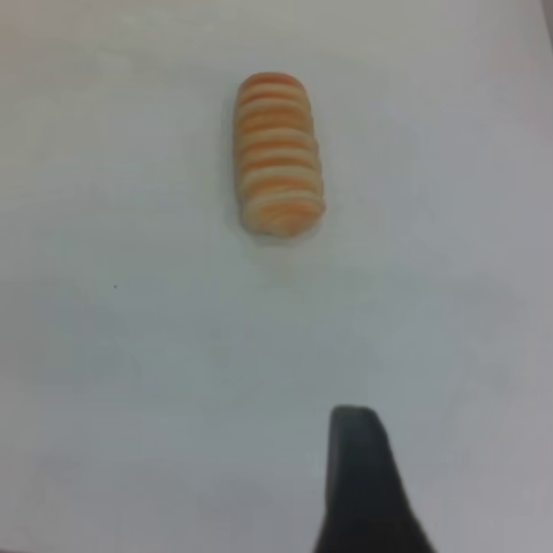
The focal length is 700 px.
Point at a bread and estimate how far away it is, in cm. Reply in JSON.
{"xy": [274, 144], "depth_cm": 50.6}
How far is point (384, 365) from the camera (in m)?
0.468
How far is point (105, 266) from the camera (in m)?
0.485
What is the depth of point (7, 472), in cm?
41.0
